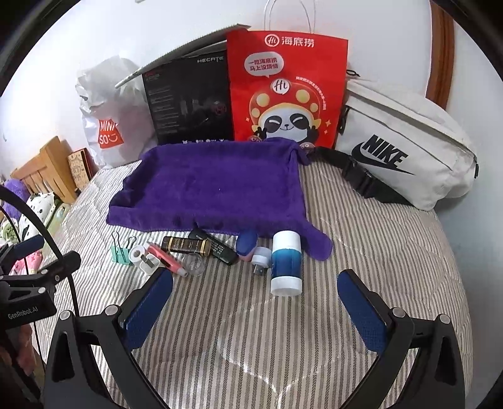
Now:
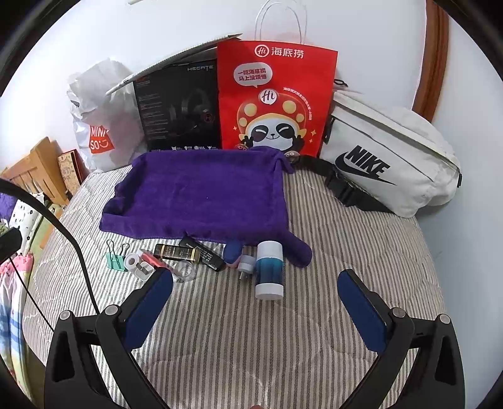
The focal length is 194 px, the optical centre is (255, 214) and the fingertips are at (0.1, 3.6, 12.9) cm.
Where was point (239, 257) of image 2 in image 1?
[253, 249]
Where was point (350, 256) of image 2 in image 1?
[371, 249]
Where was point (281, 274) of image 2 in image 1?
[299, 267]
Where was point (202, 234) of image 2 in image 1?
[213, 226]
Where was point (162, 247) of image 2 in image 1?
[170, 239]
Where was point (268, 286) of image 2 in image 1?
[285, 280]
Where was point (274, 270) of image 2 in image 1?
[292, 262]
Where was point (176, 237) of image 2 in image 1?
[185, 229]
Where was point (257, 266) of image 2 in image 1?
[273, 259]
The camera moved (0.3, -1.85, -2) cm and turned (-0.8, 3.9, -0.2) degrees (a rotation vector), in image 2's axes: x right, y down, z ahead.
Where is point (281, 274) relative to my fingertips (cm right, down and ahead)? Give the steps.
In image 1: (299, 267)
Lens distortion: too large to triangulate
Depth ≈ 23.9 cm
Right of the camera ≈ 3.3 cm
Down from the camera ≈ 7.8 cm
From the fingertips = (right, down, depth) - fingertips = (3.3, 7.8, 23.9) - (0.1, 3.6, 12.9) = (3.2, 4.2, 11.0) cm
Would closing now pinch that exact spot? no
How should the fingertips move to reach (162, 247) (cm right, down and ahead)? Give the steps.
In image 1: (170, 239)
Lens distortion: too large to triangulate
Depth ≈ 27.3 cm
Right of the camera ≈ -14.5 cm
Down from the camera ≈ 5.1 cm
From the fingertips = (right, down, depth) - fingertips = (-14.5, 5.1, 27.3) - (0.1, 3.6, 12.9) = (-14.6, 1.5, 14.4) cm
Would closing now pinch that exact spot? no
